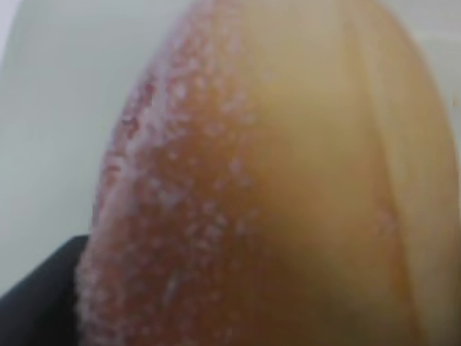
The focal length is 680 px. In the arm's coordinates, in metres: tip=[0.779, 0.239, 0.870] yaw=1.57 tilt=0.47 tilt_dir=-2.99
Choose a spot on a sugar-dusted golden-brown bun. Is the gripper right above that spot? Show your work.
Sugar-dusted golden-brown bun: at (283, 224)
Spot straight below the gripper: (289, 283)
Gap right in the picture ≈ 0.002 m
Gap up in the picture ≈ 0.013 m
Picture right, in the arm's axes = (cos(yaw), sin(yaw)) = (cos(1.57), sin(1.57)) = (0.001, 1.000)
Picture up, in the arm's axes = (-sin(yaw), cos(yaw)) = (-1.000, 0.001)
Move = gap right × picture right + gap up × picture up = 0.002 × (0.001, 1.000) + 0.013 × (-1.000, 0.001) = (-0.013, 0.002) m
Target = tip + move = (0.779, 0.239) + (-0.013, 0.002) = (0.766, 0.241) m
Length of the move = √((-0.013)² + 0.002²) = 0.013 m
Lined up (within 0.02 m)? 0.013 < 0.02, so yes
